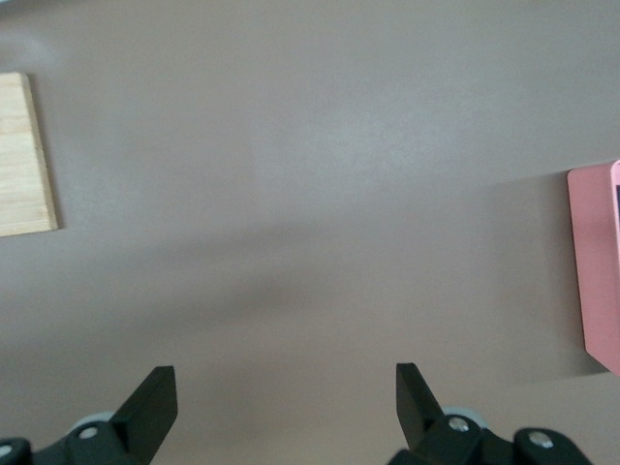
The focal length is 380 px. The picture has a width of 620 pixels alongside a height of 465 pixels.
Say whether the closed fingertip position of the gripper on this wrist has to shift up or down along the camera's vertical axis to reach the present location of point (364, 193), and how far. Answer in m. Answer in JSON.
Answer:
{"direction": "up", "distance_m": 0.123}

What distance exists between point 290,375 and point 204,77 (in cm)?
49.1

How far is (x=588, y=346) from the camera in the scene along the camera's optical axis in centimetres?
59.4

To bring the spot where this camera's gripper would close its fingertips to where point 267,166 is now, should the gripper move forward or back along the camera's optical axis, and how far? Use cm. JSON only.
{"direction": "forward", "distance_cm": 41.4}

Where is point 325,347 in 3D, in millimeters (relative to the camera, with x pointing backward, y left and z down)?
(-611, -22, 185)

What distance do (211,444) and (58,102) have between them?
1.992 feet

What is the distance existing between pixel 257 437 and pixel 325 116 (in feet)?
1.768

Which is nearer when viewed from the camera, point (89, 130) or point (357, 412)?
point (89, 130)

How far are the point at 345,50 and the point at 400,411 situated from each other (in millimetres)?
533

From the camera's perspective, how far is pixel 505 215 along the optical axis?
0.579m

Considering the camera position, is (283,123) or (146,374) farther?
(146,374)

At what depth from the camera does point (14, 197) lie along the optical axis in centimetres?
57.5

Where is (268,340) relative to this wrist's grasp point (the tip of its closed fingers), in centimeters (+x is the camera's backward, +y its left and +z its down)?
(-44.8, 6.0, 11.4)

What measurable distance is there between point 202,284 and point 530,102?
0.577m

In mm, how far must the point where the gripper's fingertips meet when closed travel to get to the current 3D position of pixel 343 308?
447

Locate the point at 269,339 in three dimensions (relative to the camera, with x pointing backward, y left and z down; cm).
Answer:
(-61.2, 6.9, 17.2)

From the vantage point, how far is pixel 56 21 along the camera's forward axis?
558mm

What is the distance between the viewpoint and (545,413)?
617 mm

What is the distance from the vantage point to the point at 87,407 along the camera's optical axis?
2.077 ft

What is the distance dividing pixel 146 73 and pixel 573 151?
660 millimetres

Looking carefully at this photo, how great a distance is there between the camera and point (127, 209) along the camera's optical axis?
1.939ft

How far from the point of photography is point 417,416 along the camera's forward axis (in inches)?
4.69

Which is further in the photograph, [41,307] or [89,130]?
[41,307]

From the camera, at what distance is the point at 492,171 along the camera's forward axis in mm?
572

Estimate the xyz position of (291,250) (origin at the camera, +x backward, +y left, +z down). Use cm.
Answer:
(-59.3, 3.4, 2.6)
